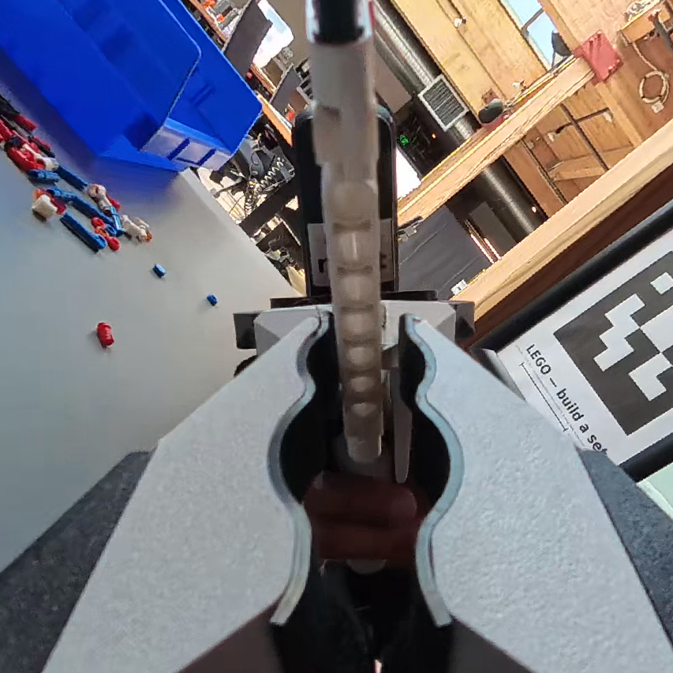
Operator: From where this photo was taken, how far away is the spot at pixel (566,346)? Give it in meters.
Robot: I'd estimate 0.696 meters.
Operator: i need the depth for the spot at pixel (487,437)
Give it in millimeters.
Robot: It's about 97 millimeters away.
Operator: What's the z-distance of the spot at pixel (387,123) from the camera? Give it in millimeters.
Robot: It's 274 millimeters away.
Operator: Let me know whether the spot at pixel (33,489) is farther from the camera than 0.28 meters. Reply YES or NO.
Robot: NO
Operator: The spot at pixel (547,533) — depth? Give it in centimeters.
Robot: The camera is 7.8 centimeters from the spot at pixel (547,533).
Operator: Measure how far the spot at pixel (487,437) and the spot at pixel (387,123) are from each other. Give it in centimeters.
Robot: Best guess: 20.5 centimeters.
